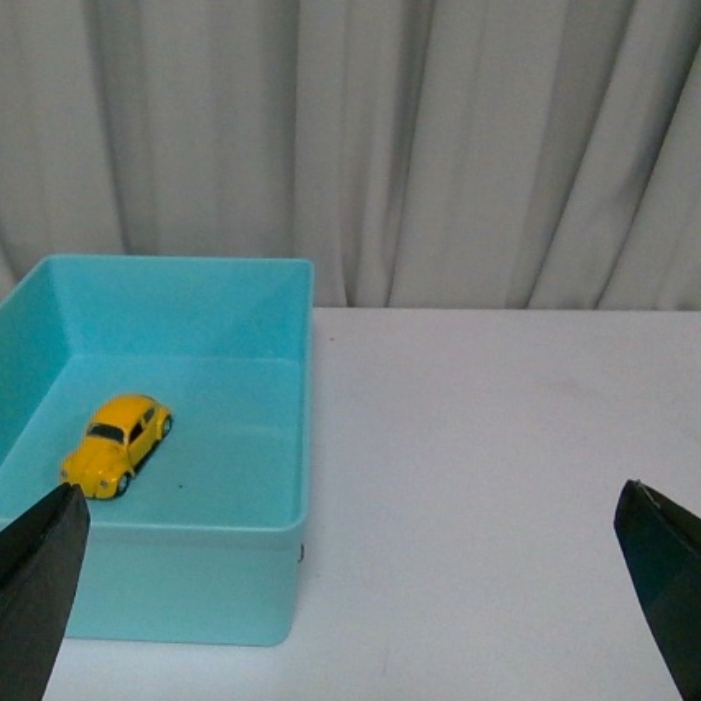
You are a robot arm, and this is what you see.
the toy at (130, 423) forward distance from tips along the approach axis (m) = 0.291
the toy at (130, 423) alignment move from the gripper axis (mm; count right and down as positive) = [-113, 202]
